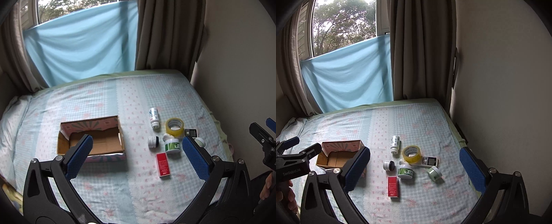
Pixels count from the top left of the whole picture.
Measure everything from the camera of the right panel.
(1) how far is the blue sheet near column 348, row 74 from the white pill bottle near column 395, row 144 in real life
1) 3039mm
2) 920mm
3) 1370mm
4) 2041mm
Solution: 2
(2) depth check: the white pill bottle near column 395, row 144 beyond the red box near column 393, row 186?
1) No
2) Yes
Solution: 2
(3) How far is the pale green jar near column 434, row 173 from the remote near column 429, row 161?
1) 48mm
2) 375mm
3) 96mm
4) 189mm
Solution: 3
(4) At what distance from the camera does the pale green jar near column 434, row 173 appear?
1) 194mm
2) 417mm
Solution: 2
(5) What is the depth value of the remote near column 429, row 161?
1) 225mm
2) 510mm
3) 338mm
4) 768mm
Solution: 2
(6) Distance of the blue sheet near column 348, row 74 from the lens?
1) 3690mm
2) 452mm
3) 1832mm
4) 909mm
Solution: 4
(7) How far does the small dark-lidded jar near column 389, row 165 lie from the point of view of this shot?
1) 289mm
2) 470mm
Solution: 2
